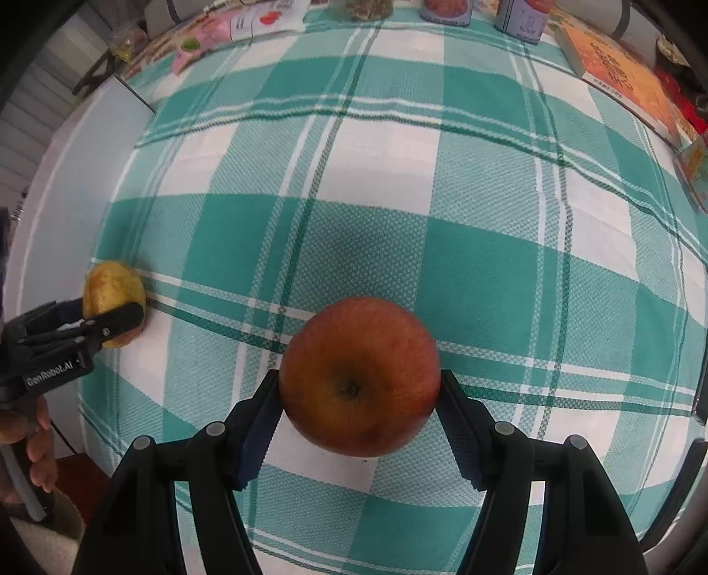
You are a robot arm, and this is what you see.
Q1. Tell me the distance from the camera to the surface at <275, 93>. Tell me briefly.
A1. That's 19 cm.

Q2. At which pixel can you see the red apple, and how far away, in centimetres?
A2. <359, 376>, 9 cm

